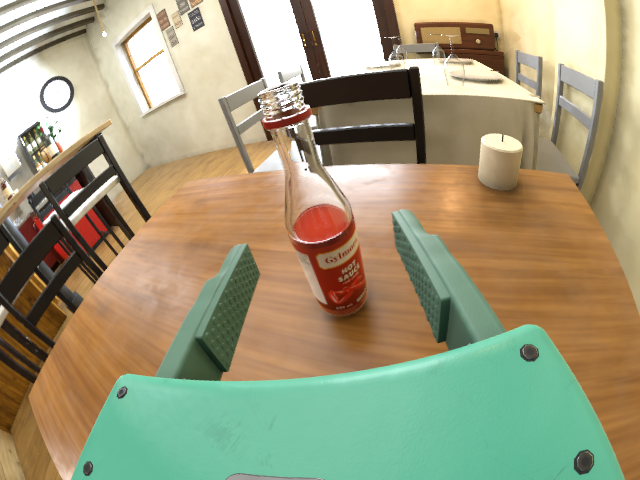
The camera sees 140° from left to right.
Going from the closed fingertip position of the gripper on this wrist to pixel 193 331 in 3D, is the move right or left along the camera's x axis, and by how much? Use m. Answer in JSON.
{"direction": "left", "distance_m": 0.047}

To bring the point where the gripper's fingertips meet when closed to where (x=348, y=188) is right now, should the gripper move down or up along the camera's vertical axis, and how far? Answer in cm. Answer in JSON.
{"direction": "up", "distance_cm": 7.5}

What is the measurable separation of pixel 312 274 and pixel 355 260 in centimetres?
3.2

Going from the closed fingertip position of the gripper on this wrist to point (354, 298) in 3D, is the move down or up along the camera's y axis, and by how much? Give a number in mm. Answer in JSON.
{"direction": "down", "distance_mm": 46}

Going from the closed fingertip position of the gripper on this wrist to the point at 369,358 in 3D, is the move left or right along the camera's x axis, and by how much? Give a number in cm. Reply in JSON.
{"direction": "right", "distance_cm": 3.8}

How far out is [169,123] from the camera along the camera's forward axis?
3.25 meters

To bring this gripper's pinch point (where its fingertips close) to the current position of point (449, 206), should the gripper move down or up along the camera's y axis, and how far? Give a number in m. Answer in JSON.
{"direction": "up", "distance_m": 0.042}

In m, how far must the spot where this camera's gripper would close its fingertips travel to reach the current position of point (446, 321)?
0.09

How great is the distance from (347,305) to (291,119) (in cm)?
14.8

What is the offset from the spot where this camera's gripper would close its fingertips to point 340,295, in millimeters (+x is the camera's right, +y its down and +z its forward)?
(15, 42, 51)

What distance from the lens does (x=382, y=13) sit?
1660mm

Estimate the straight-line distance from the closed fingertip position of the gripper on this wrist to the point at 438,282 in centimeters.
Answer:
7.9

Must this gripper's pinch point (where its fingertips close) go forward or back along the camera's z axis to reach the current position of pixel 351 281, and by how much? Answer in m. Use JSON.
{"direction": "forward", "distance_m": 0.045}

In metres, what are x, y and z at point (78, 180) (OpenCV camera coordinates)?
(-2.926, -0.721, 2.147)

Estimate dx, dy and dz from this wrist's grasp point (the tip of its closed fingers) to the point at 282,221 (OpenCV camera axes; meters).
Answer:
(-0.051, -0.026, 0.202)

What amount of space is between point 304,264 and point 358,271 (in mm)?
42

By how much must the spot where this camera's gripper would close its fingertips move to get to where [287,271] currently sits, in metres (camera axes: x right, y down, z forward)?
(-0.036, 0.033, 0.132)

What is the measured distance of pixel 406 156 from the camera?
2.678ft

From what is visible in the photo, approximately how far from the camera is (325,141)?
75.7 centimetres

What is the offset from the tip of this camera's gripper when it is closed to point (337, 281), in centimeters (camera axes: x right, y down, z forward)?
(1.2, 2.9, 3.9)
